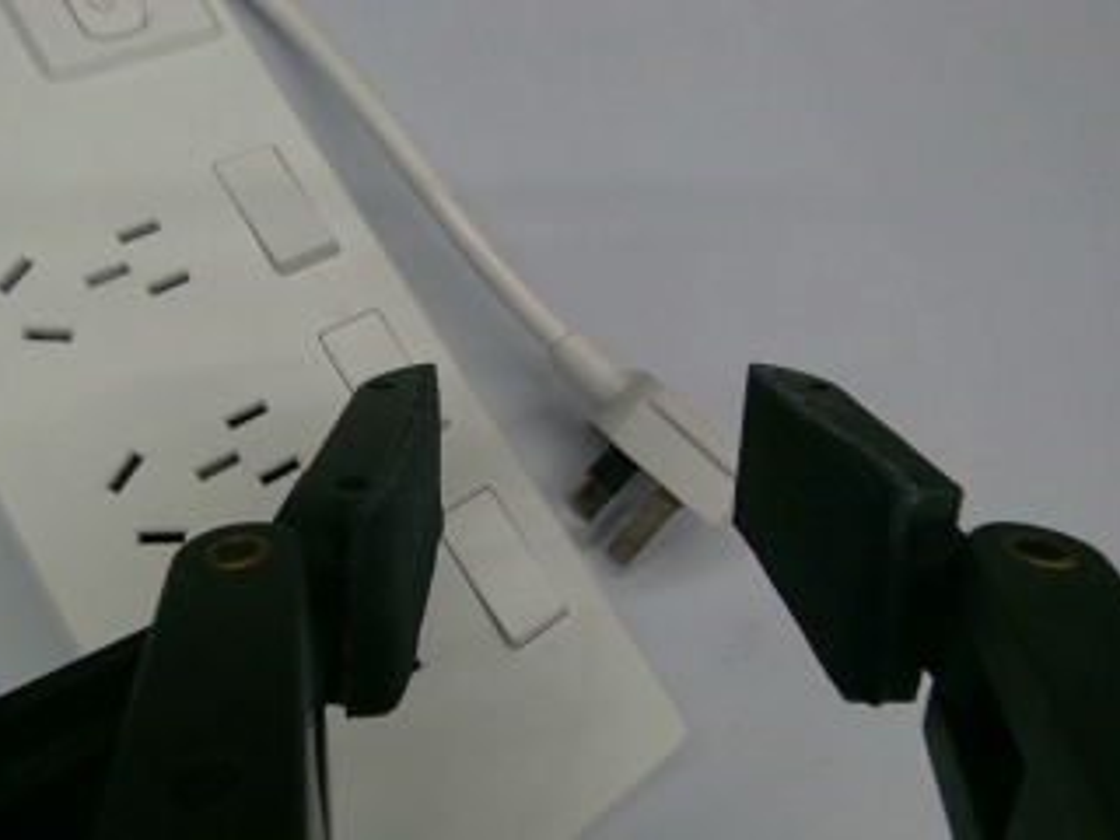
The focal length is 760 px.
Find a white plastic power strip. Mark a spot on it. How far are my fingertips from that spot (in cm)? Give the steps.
Where the fingertips would meet: at (607, 433), depth: about 11.2 cm
White plastic power strip: at (145, 285), depth: about 14.8 cm
Forward = object depth - fingertip depth = 14.8 - 11.2 = 3.6 cm
Right of the fingertips: about -8.7 cm
Down from the fingertips: about -2.8 cm
Total distance = sqrt(forward^2 + right^2 + down^2) = sqrt(3.6^2 + (-8.7)^2 + (-2.8)^2) = 9.8 cm
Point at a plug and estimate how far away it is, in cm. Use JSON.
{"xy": [666, 442], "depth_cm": 15.7}
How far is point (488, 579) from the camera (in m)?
0.147
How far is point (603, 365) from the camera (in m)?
0.169
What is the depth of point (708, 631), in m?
0.180
